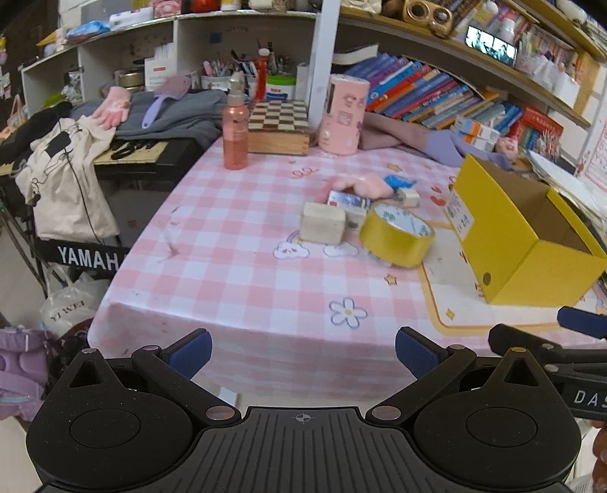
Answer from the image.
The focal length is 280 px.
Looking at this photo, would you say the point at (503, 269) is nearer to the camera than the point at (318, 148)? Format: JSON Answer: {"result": true}
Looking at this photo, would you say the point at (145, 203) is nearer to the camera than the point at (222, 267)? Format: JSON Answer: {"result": false}
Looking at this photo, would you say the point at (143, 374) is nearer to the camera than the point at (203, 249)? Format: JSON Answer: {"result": true}
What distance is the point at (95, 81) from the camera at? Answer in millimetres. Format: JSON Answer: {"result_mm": 640}
